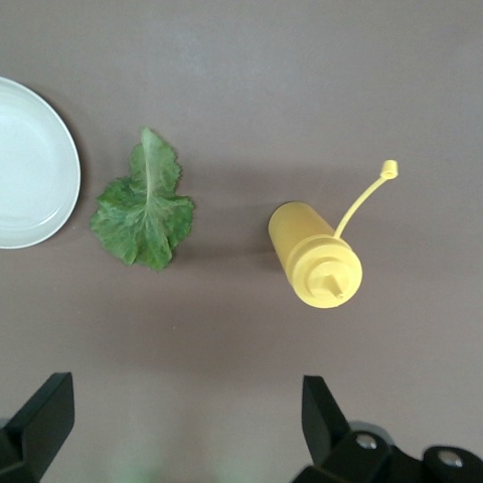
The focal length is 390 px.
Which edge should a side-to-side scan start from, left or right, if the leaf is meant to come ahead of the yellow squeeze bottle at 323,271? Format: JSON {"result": "left"}
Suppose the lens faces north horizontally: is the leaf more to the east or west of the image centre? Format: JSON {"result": "west"}
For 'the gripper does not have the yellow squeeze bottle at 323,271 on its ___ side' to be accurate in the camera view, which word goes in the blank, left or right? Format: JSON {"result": "left"}
